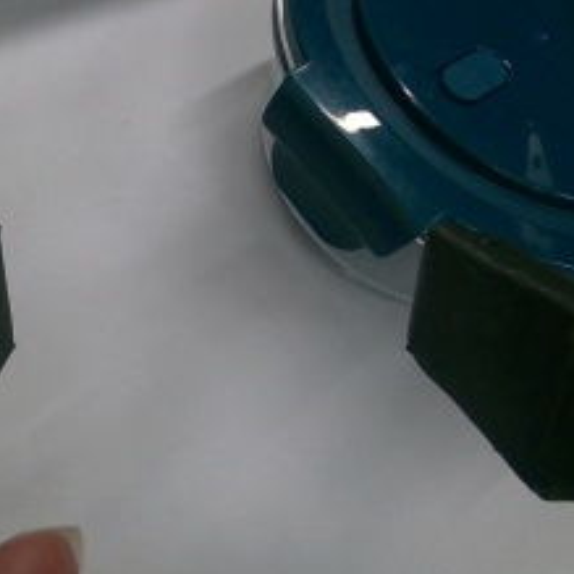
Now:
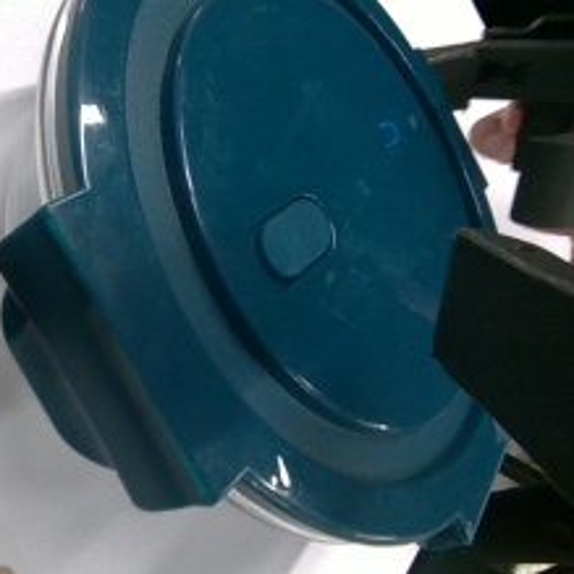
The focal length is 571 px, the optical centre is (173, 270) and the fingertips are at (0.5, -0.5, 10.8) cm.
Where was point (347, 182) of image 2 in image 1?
[522, 34]
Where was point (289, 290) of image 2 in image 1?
[473, 109]
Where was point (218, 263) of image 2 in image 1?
[416, 98]
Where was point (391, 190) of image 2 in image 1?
[572, 32]
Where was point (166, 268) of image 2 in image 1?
[372, 101]
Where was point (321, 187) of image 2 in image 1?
[494, 41]
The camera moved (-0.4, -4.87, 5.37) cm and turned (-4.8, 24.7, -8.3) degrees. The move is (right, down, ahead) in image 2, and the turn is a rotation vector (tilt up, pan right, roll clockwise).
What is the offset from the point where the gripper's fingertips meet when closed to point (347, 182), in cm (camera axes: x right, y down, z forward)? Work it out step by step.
In image 1: (522, 34)
Lens distortion: small
Corrected for the turn = (522, 34) rotated by (4.8, -24.7, 8.3) degrees = (275, 48)
Shift in y = 48 - 182 = -134 px
Pixels from centre = 48 - 270 = -222 px
Depth = (focal length · move down - pixels from centre · move ahead) / shift = (571 · (-4.87) - (-222) · 5.37) / (-134) = (-2780.77 - (-1192.14)) / (-134) = -1588.63 / (-134) = 11.9 cm
Right of the camera = (x - centre x) · depth / focal length = (347 - 173) · 11.9 / 571 = 3.6 cm
Down from the camera = (y - centre y) · depth / focal length = (182 - 270) · 11.9 / 571 = -1.8 cm
Offset = (right, down, depth) - fingertips = (3.6, -1.8, 11.9) - (0.5, -0.5, 10.8) = (3.1, -1.3, 1.1) cm
Would closing now pinch that exact spot? maybe
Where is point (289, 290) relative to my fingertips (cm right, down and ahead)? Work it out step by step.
In image 1: (473, 109)
Lens distortion: small
Corrected for the turn = (473, 109) rotated by (4.8, -24.7, 8.3) degrees = (228, 103)
Shift in y = 103 - 290 = -187 px
Pixels from centre = 103 - 270 = -167 px
Depth = (focal length · move down - pixels from centre · move ahead) / shift = (571 · (-4.87) - (-167) · 5.37) / (-187) = (-2780.77 - (-896.79)) / (-187) = -1883.98 / (-187) = 10.1 cm
Right of the camera = (x - centre x) · depth / focal length = (289 - 173) · 10.1 / 571 = 2.1 cm
Down from the camera = (y - centre y) · depth / focal length = (290 - 270) · 10.1 / 571 = 0.4 cm
Offset = (right, down, depth) - fingertips = (2.1, 0.4, 10.1) - (0.5, -0.5, 10.8) = (1.6, 0.9, -0.7) cm
Would closing now pinch that exact spot? yes
